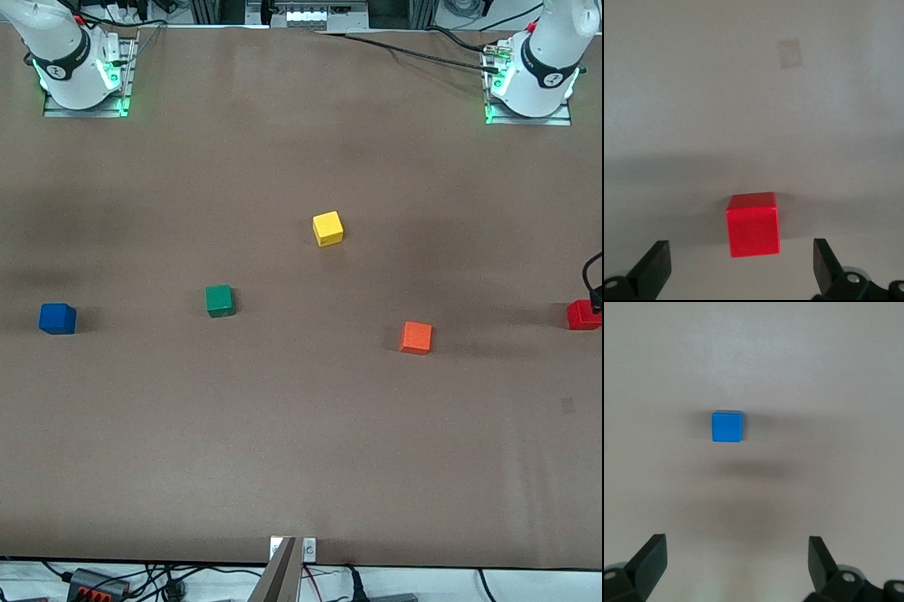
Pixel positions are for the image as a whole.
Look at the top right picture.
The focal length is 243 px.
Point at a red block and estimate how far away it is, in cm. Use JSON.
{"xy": [753, 224], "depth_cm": 22.9}
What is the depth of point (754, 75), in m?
0.26
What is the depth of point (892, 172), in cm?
27.1
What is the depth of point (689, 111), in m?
0.26
